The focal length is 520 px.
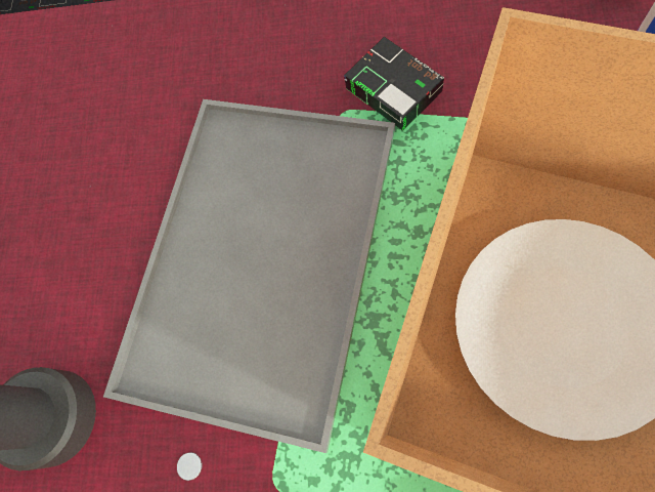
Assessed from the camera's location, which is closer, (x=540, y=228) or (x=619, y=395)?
(x=619, y=395)

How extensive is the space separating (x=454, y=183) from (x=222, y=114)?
1.001ft

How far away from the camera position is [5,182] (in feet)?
1.708

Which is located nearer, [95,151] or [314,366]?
[314,366]

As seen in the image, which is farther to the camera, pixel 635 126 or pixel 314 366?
pixel 314 366

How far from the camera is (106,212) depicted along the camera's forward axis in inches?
19.45

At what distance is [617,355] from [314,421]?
23.5 centimetres

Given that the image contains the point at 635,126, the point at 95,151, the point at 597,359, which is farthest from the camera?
the point at 95,151

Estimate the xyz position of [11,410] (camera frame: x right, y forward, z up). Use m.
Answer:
(-0.219, 0.359, -0.114)

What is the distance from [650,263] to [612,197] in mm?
66

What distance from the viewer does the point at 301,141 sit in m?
0.487

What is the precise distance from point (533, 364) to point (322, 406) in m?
0.165

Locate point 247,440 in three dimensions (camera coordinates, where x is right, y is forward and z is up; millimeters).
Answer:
(-64, 411, -154)

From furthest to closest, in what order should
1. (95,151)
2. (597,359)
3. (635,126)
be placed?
(95,151)
(597,359)
(635,126)

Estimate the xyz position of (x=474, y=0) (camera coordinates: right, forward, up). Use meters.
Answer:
(0.146, 0.516, 0.244)

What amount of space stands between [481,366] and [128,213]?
343 millimetres

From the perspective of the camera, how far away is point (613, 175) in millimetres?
416

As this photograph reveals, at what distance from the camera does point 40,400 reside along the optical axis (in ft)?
1.290

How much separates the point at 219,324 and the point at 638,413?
0.324m

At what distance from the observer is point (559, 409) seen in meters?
0.375

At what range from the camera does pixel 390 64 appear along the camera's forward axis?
47.8 centimetres

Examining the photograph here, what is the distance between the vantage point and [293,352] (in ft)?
1.395

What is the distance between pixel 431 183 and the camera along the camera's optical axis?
459 mm
